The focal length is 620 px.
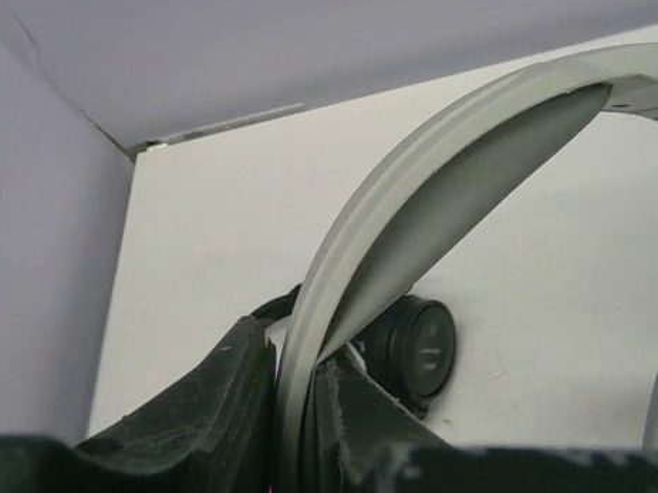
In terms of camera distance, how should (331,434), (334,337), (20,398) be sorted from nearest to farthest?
1. (331,434)
2. (334,337)
3. (20,398)

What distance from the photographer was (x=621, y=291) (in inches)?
16.18

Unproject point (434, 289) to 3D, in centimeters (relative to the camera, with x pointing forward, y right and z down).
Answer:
(46.1, 7.8, 3.2)

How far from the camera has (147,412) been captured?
0.088m

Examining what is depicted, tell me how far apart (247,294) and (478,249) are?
0.193m

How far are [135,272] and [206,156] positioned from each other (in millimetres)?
134

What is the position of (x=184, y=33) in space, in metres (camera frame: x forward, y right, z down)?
(0.529, -0.125, -0.183)

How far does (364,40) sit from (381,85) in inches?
2.00

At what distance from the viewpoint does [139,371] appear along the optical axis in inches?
20.78

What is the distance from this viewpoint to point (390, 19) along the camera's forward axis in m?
0.514

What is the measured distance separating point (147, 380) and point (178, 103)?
0.272 meters

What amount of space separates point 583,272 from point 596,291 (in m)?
0.017

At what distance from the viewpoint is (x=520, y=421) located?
39.7 centimetres

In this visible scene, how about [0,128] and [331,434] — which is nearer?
[331,434]

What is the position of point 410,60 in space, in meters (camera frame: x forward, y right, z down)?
(0.555, 0.072, -0.166)

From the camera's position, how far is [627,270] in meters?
0.416

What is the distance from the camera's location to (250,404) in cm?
9.8

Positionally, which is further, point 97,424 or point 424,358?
point 97,424

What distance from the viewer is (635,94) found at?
133 millimetres

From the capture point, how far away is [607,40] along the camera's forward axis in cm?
50.8

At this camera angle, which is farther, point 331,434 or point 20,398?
point 20,398

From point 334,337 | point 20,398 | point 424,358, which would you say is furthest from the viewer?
point 20,398

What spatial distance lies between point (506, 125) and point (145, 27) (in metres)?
0.472
